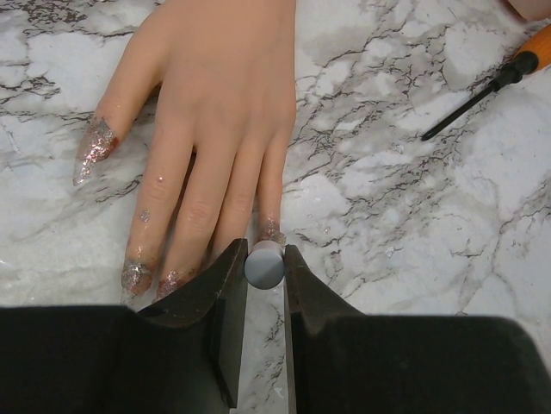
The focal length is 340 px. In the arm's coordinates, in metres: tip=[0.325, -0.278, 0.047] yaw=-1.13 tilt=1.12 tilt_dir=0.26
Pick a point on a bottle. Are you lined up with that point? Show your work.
Bottle: pixel (530, 13)
Spot straight below the gripper: (263, 253)
Error right in the image ≈ 0.233 m
Error up in the image ≈ 0.203 m
Image right, in the arm's axes = (cos(yaw), sin(yaw)) = (cos(-1.13), sin(-1.13)) = (0.427, -0.904)
Image up, in the arm's axes = (-sin(yaw), cos(yaw)) = (0.904, 0.427)
Move = error right × image right + error up × image up = 0.233 × (0.427, -0.904) + 0.203 × (0.904, 0.427) = (0.283, -0.124) m
New position = tip + move = (0.325, -0.278) + (0.283, -0.124) = (0.608, -0.402) m
Distance to move = √(0.283² + (-0.124)²) = 0.309 m
Lined up (within 0.02 m)? 0.309 ≥ 0.02, so no
